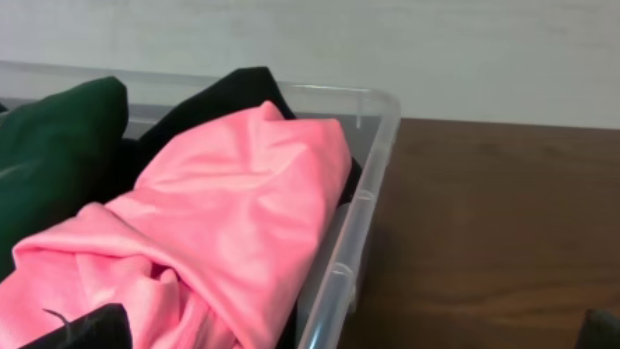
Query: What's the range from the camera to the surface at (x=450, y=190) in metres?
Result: It's 0.450 m away.
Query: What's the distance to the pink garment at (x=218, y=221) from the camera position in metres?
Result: 0.221 m.
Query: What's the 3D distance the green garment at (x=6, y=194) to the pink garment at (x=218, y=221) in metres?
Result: approx 0.100 m
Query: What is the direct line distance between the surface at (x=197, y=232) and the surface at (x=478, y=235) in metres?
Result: It's about 0.264 m.
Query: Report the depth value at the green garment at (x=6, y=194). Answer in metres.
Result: Somewhere near 0.225 m.
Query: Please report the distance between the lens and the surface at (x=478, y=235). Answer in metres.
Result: 0.385 m, roughly.
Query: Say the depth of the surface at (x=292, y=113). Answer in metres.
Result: The surface at (x=292, y=113) sits about 0.331 m away.
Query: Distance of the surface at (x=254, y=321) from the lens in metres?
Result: Approximately 0.168 m.
